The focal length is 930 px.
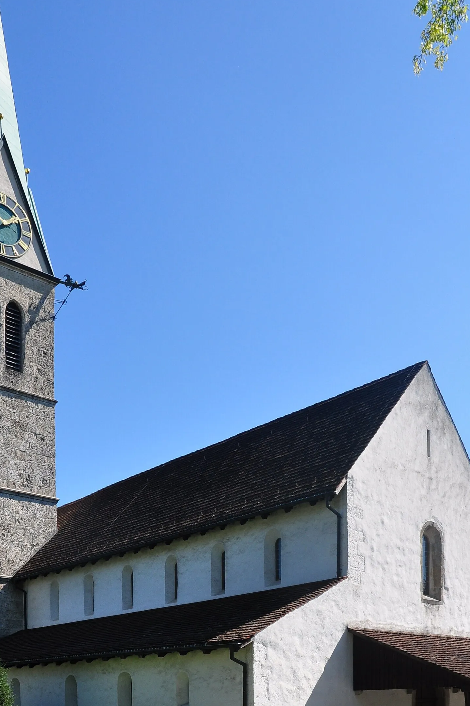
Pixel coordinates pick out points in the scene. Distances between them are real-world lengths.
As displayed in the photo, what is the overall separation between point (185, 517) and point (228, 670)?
309 inches

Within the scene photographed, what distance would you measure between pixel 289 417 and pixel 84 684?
1072cm

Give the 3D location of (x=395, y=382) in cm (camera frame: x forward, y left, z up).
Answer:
(2843, -487, -90)

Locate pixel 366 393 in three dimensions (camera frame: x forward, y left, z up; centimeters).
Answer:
(2922, -411, -126)

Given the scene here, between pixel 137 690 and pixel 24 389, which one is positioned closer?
pixel 137 690

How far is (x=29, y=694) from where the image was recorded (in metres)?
30.9

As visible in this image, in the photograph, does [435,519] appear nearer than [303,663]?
No

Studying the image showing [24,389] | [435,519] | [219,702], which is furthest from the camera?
[24,389]

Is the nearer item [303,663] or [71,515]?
[303,663]

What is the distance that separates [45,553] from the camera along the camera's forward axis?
121 ft

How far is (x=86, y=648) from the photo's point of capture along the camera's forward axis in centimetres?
2863

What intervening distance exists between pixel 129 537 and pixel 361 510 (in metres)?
9.88

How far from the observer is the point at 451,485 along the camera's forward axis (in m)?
28.9

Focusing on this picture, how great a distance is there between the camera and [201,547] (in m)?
28.6

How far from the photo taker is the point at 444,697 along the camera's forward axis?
26.6 m

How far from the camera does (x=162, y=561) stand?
30.0m

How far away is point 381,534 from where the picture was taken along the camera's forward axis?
84.2ft

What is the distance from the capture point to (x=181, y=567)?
29.3 m

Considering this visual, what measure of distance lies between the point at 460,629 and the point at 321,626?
6.73 metres

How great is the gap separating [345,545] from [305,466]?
3264 millimetres

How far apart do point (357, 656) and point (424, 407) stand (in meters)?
7.96

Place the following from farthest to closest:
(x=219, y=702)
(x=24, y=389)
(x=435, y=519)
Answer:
(x=24, y=389)
(x=435, y=519)
(x=219, y=702)

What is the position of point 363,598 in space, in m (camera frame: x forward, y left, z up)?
(24.61, -3.33, -6.36)
